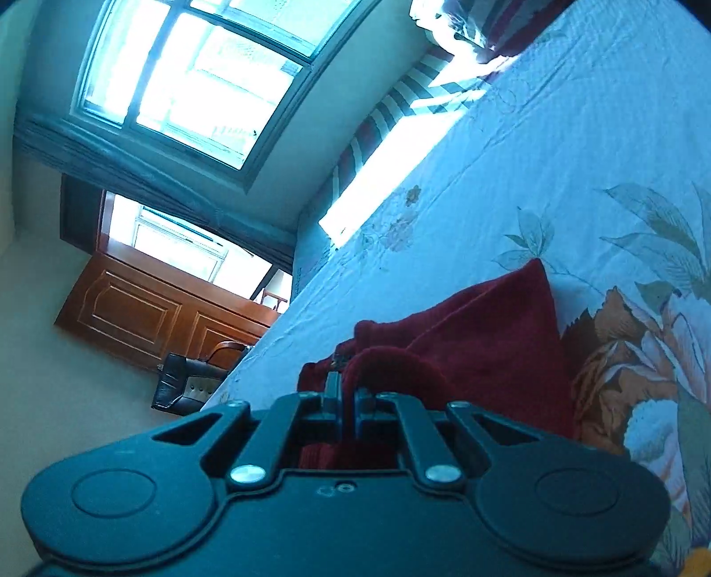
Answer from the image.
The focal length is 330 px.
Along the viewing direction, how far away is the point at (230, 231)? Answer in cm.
191.7cm
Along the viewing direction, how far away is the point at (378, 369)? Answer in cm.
14.0cm
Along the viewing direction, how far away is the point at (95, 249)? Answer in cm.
213.5cm
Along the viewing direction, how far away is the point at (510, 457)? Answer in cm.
5.9cm
